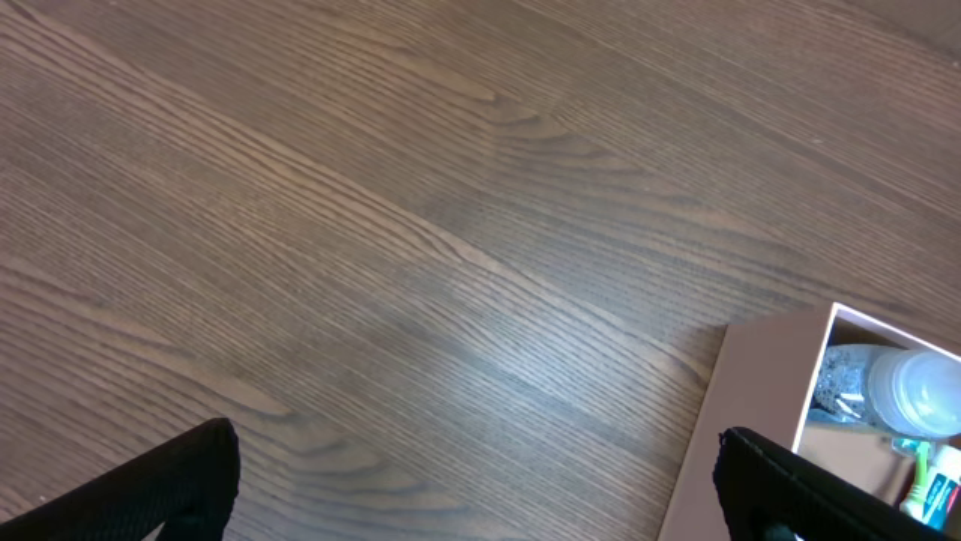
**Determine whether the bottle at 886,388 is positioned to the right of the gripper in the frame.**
Yes.

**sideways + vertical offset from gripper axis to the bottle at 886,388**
Right by 8.0 in and down by 3.4 in.

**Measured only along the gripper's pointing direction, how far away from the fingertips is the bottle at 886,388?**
4.8 in.

